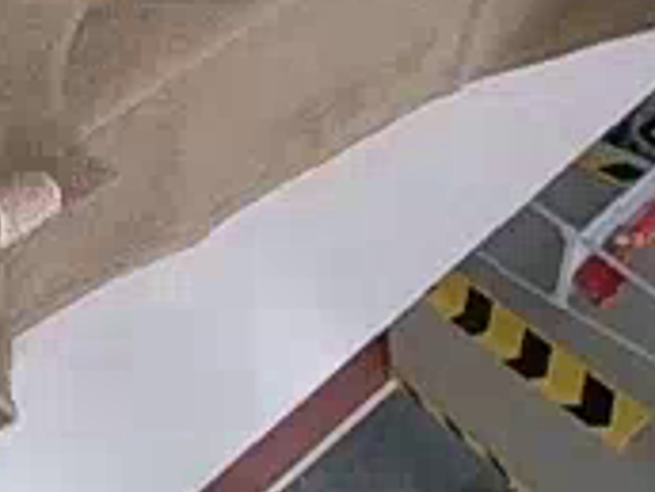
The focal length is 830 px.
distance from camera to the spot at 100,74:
0.29 meters
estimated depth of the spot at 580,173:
2.67 meters
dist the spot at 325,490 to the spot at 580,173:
1.71 meters
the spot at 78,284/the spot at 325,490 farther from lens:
the spot at 325,490
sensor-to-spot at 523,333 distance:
2.40 meters
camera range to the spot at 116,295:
0.38 meters
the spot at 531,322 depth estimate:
2.41 meters
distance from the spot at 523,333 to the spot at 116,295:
2.12 meters
